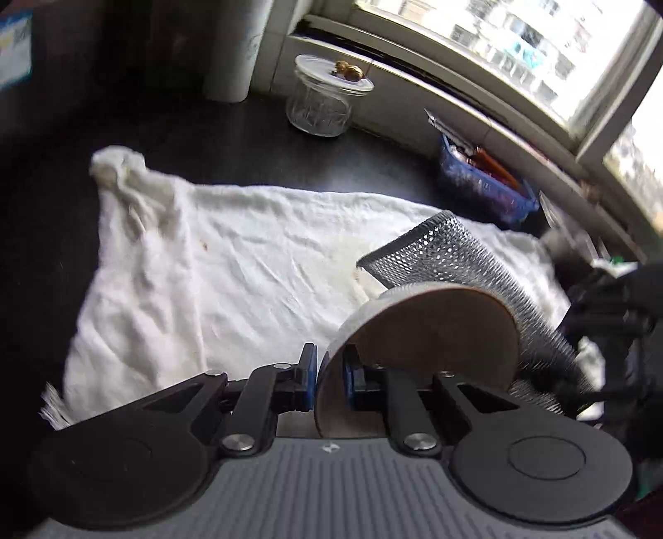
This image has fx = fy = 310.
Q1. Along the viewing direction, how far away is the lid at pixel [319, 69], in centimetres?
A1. 31.0 centimetres

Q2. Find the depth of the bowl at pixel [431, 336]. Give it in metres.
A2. 0.151 metres

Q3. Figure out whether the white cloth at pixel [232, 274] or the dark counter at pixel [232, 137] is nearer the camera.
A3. The white cloth

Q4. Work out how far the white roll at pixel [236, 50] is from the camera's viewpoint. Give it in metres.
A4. 0.301 metres

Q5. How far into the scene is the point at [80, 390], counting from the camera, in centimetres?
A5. 12.0 centimetres

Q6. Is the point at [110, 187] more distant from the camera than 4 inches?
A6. Yep

